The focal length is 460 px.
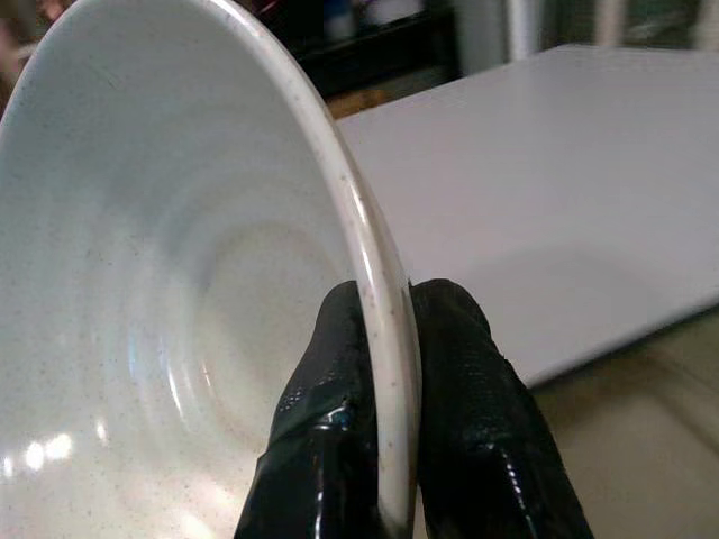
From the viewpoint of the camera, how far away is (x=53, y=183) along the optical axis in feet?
0.459

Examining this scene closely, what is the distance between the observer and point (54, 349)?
0.153 meters

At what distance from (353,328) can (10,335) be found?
0.141m

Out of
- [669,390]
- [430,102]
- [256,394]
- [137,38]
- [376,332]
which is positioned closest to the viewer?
[376,332]

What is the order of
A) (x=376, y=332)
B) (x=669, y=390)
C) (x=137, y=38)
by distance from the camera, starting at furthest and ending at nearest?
(x=669, y=390) > (x=137, y=38) > (x=376, y=332)

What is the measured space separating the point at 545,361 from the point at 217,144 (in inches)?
8.91

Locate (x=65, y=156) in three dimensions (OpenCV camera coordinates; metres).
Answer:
(-0.088, -0.032, 0.136)

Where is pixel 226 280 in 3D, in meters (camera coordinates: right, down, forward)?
(-0.040, 0.005, 0.137)

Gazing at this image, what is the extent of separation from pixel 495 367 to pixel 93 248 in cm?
14.0

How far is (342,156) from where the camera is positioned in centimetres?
6.2

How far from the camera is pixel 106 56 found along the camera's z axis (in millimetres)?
106

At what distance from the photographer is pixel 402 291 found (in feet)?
0.213

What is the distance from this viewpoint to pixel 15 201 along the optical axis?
0.140 meters

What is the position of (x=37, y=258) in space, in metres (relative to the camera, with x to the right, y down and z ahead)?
(-0.105, -0.002, 0.148)

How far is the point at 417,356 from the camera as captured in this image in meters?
0.064

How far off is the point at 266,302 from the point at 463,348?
7.5cm

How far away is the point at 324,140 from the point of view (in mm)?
62

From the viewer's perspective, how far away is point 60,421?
5.90 inches

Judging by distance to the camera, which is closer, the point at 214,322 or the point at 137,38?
the point at 137,38

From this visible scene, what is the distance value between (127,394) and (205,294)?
0.045 meters

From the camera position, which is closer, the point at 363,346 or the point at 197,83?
the point at 363,346

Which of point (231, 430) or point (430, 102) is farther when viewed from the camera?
point (430, 102)

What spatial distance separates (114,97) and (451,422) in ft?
0.383
